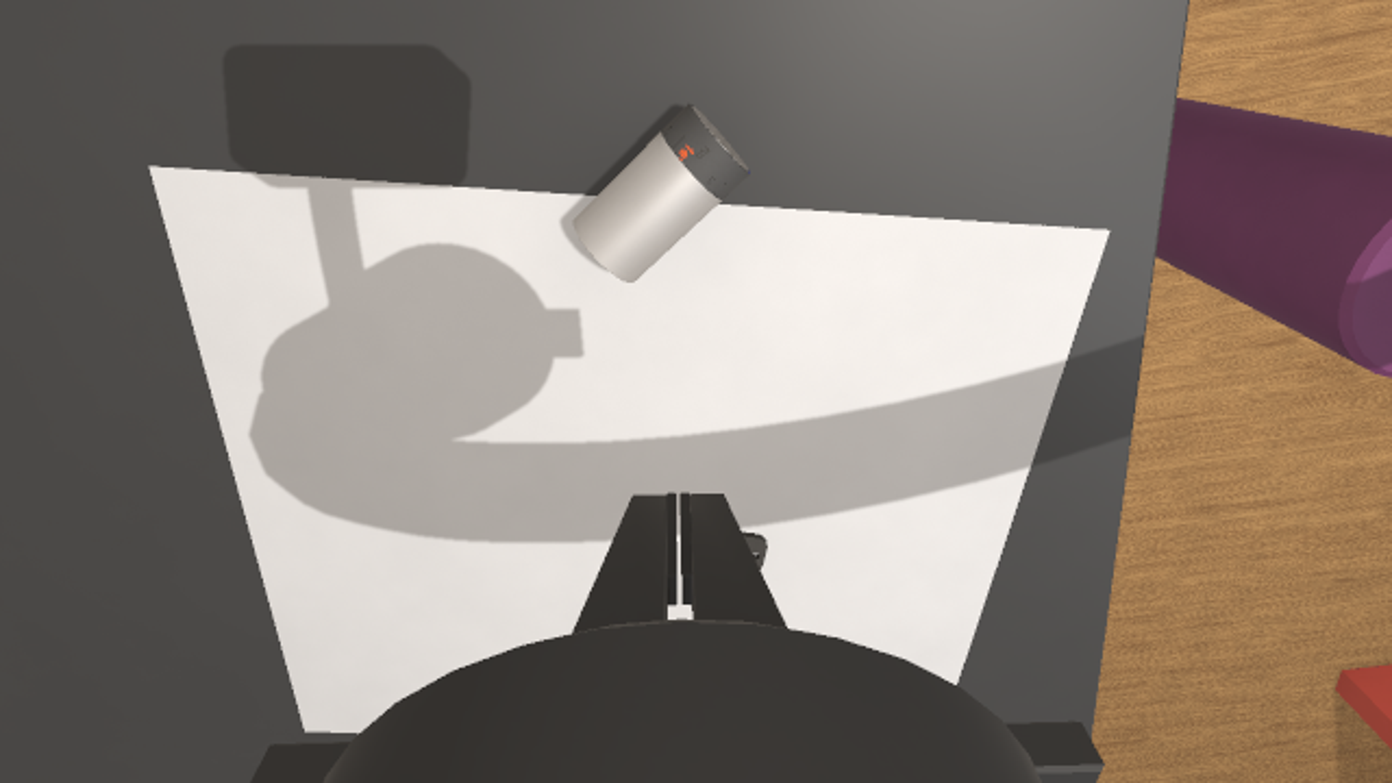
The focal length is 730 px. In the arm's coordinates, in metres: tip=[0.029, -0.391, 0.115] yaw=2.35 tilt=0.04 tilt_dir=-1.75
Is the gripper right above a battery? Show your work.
Battery: pixel (660, 196)
Where the gripper would land: (685, 229)
Offset right in the image ≈ -0.009 m
Offset up in the image ≈ 0.021 m
Image right, in the arm's axes = (cos(yaw), sin(yaw)) = (cos(2.35), sin(2.35)) = (-0.703, 0.711)
Image up, in the arm's axes = (-sin(yaw), cos(yaw)) = (-0.711, -0.703)
Move = offset right · image right + offset up · image up = -0.009 · (-0.703, 0.711) + 0.021 · (-0.711, -0.703) = (-0.009, -0.021) m
Goal = tip + move = (0.029, -0.391) + (-0.009, -0.021) = (0.020, -0.412) m
Length of the move = √((-0.009)² + (-0.021)²) = 0.023 m
Lined up (within 0.02 m)? 0.023 ≥ 0.02, so no
